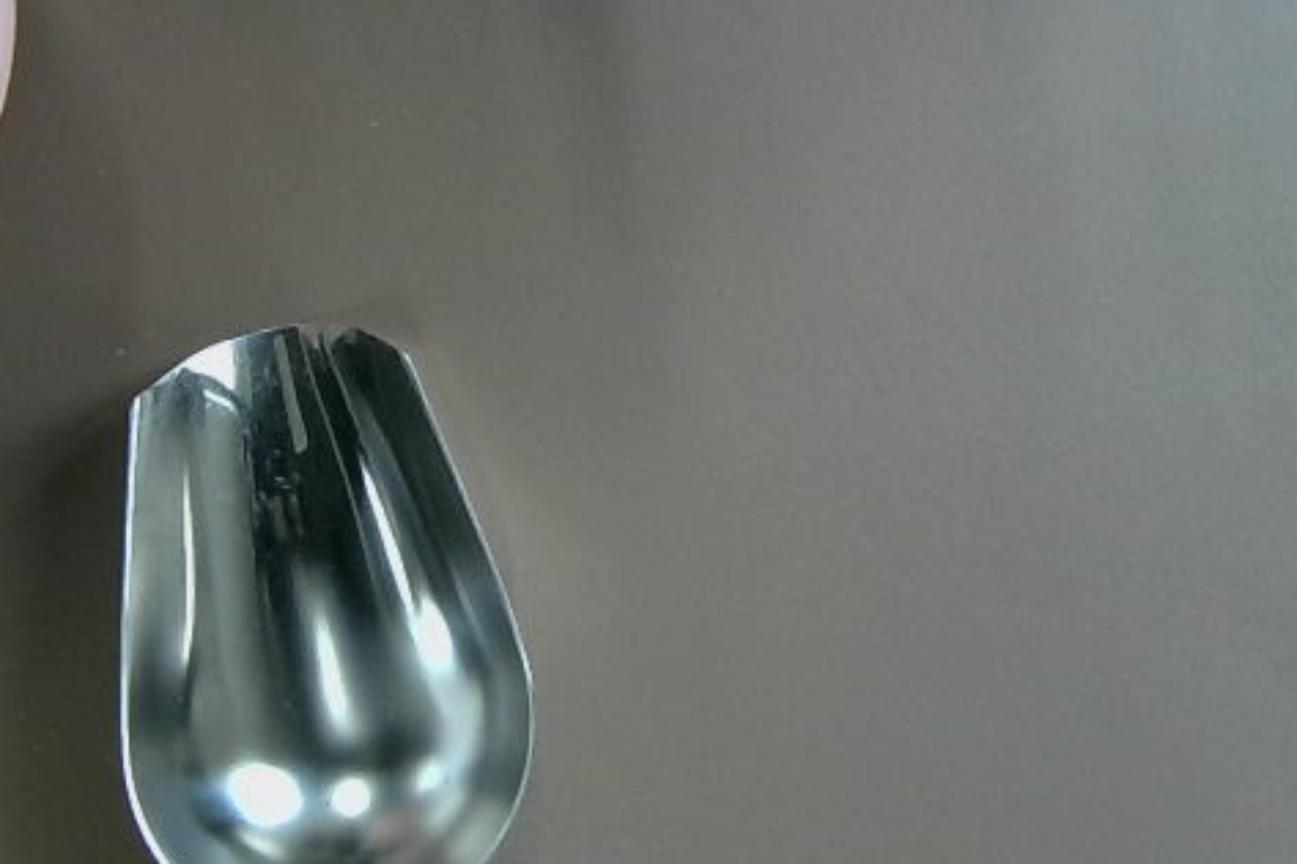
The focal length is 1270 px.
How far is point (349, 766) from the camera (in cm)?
31.8
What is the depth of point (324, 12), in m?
0.34
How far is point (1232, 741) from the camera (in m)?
0.37
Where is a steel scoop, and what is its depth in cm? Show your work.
Position in the image: (319, 640)
Endpoints: (122, 676), (530, 676)
Apparent size = 530 − 122 = 408 px
Physical size ≈ 9.7 cm
Distance from the camera = focal length × physical size / apparent size = 1270 × 9.7 / 408 = 30.2 cm
